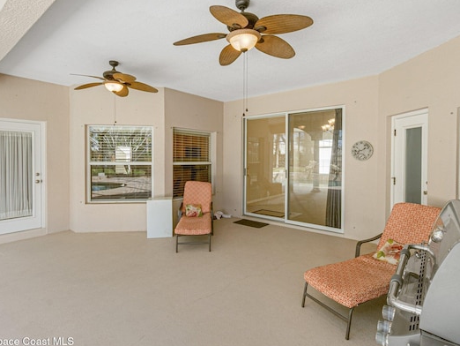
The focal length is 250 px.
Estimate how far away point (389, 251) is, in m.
2.557
